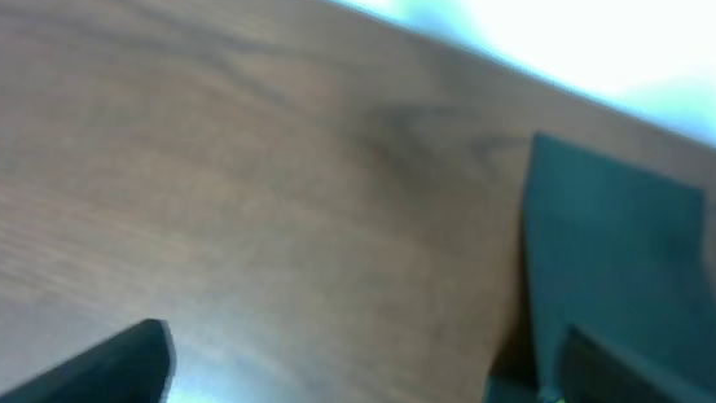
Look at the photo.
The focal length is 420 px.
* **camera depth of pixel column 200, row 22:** 40.0 cm
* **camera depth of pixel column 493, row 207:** 40.3 cm
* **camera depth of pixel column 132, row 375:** 8.1 cm
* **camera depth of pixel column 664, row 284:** 38.5 cm
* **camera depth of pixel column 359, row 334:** 35.9 cm
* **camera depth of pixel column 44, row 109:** 36.1 cm
